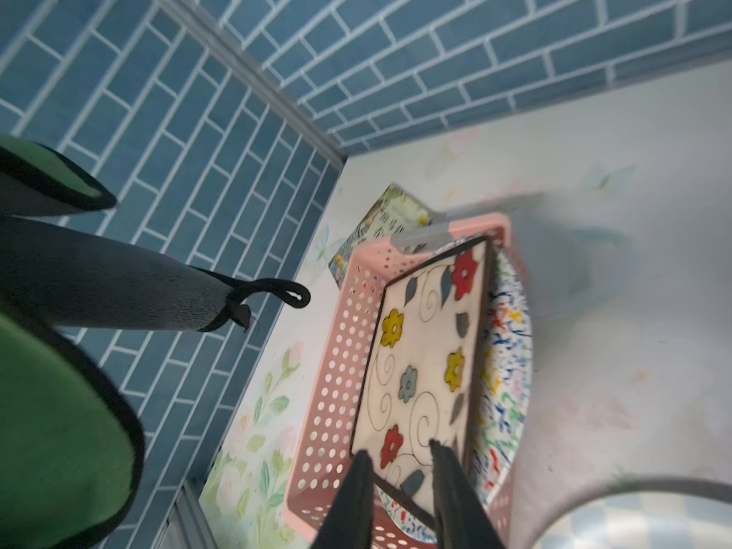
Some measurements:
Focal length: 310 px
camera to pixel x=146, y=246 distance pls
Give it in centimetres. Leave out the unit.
56.6
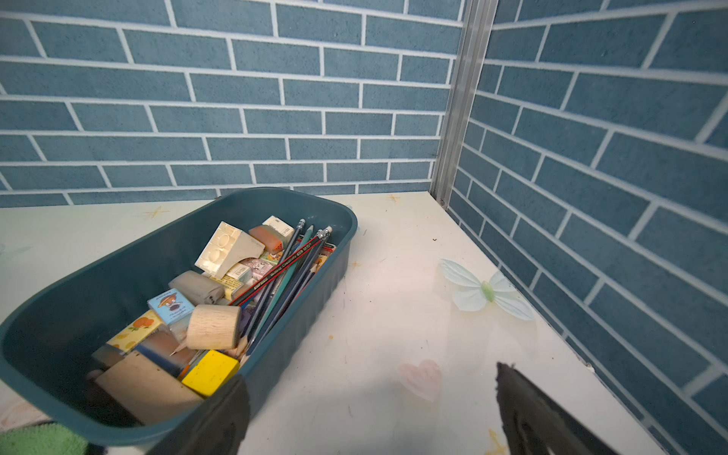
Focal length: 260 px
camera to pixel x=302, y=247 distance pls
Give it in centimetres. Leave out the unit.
27.3
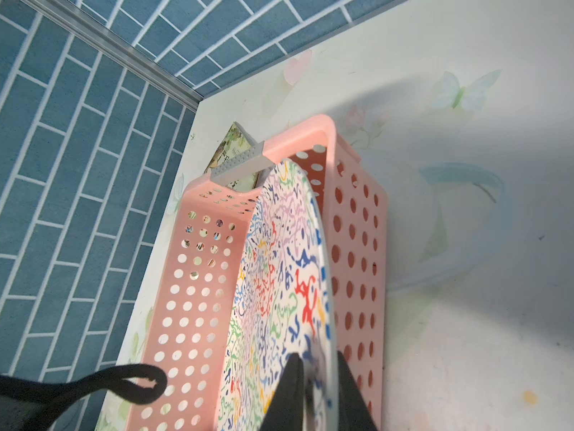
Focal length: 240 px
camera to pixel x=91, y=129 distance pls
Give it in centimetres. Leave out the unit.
50.9
